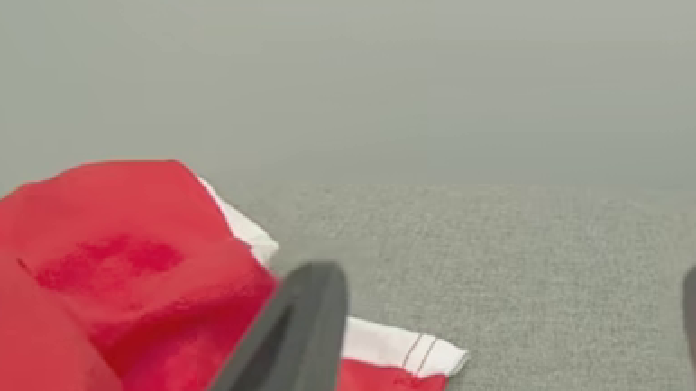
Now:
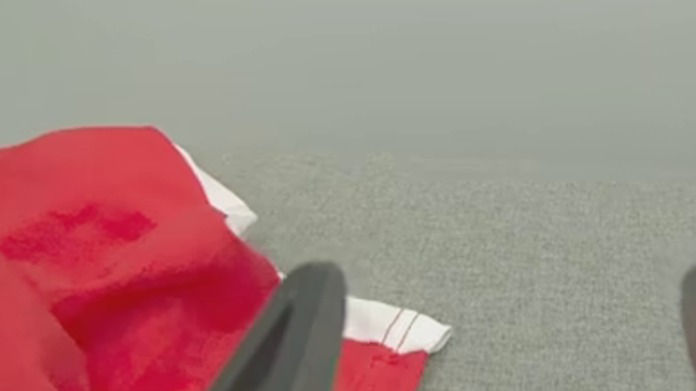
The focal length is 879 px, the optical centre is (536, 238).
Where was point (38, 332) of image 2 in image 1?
[82, 362]
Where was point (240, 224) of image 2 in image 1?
[264, 253]
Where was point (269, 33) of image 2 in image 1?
[279, 61]
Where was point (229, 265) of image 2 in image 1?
[255, 294]
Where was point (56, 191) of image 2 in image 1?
[86, 224]
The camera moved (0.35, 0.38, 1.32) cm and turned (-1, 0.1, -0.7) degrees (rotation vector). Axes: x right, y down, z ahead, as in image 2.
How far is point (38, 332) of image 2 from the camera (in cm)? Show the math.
Match in image 1: (82, 362)
Lens distortion: small
Corrected for the turn = (82, 362) rotated by (1, -0.1, 0.7) degrees = (80, 341)
Parallax in x = 80 − 38 = 42 px
Pixels from centre = 80 − 536 = -456 px
Depth = (focal length × move right − pixels from centre × move ahead) / parallax = (879 × 0.35 − (-456) × 1.32) / 42 = (307.65 − (-601.92)) / 42 = 909.57 / 42 = 21.7 cm
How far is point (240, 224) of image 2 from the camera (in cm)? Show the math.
Match in image 1: (264, 253)
Lens distortion: small
Corrected for the turn = (264, 253) rotated by (1, -0.1, 0.7) degrees = (262, 234)
Parallax in x = 262 − 240 = 22 px
Pixels from centre = 262 − 536 = -274 px
Depth = (focal length × move right − pixels from centre × move ahead) / parallax = (879 × 0.35 − (-274) × 1.32) / 22 = (307.65 − (-361.68)) / 22 = 669.33 / 22 = 30.4 cm
